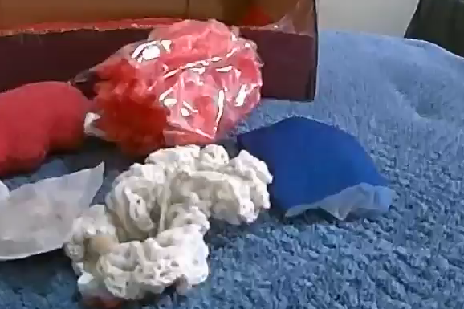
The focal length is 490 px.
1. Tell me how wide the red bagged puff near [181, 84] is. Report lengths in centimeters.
approximately 7.0 cm
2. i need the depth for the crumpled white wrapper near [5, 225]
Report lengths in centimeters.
approximately 13.7 cm
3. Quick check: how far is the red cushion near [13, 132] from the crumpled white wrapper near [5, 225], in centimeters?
approximately 5.6 cm
